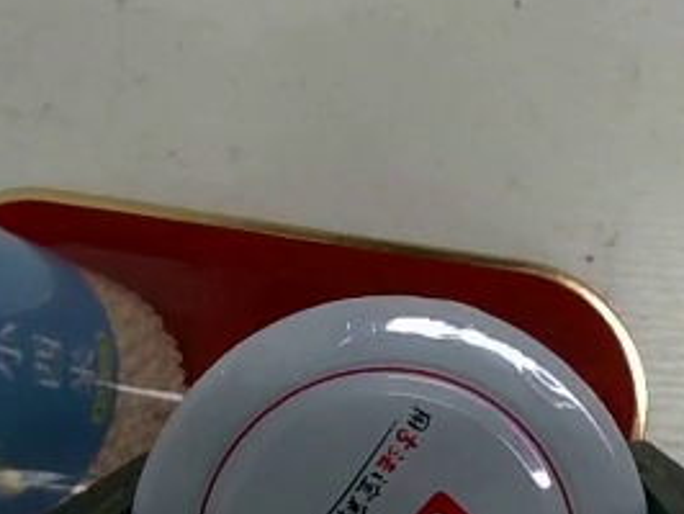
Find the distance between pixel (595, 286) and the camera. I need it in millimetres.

approximately 226 millimetres

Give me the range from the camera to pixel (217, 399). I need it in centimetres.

approximately 11.8 centimetres

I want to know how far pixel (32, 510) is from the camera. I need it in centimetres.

approximately 18.4 centimetres

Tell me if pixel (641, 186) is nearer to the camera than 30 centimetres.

yep

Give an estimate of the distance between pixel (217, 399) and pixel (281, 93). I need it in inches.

approximately 5.7 inches

